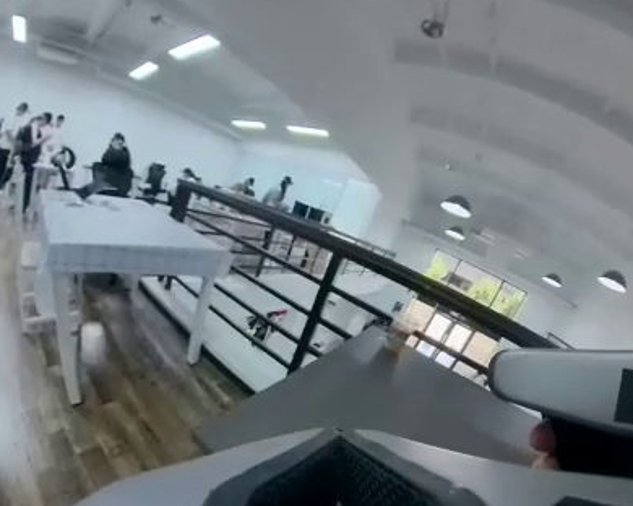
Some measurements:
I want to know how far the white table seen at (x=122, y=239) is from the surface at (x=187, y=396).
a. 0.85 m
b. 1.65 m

a

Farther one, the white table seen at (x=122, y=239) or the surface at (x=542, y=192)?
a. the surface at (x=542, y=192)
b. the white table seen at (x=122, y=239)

a

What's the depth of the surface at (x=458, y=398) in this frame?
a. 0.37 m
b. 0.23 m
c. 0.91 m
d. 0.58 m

d

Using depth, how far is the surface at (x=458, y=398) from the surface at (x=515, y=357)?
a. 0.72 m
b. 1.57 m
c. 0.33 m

a

